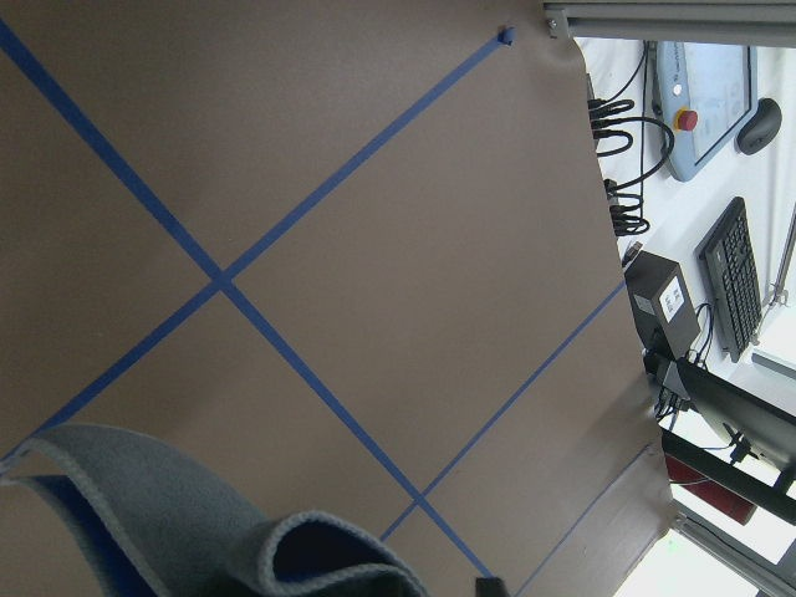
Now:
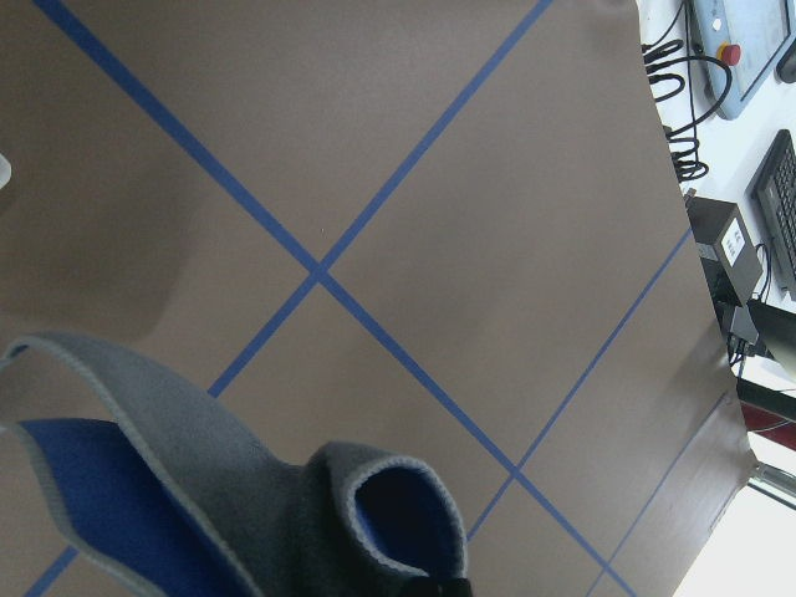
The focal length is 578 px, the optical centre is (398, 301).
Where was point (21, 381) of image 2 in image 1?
out of view
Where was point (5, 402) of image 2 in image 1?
out of view
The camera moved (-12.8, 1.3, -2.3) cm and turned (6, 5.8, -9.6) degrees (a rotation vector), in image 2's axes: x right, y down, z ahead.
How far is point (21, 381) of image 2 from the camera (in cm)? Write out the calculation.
Match in image 1: out of view, so can't triangulate
Depth ≈ 32.3 cm
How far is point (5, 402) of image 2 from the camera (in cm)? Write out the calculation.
Match in image 1: out of view, so can't triangulate
Depth ≈ 32.3 cm
